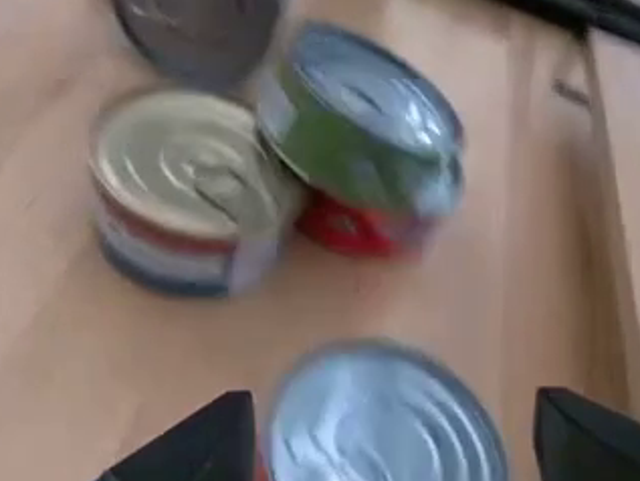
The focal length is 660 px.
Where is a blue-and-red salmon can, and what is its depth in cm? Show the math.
Pixel: (196, 193)
Endpoints: (97, 194), (301, 194)
Apparent size = 301 - 97 = 204 px
Actual size ≈ 7.8 cm
Depth = focal length · actual size / apparent size = 660 · 7.8 / 204 = 25.2 cm
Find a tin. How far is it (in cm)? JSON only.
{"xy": [380, 475], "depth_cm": 21.3}
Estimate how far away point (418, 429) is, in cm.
22.6
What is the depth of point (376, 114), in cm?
25.7
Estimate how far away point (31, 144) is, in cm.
29.8
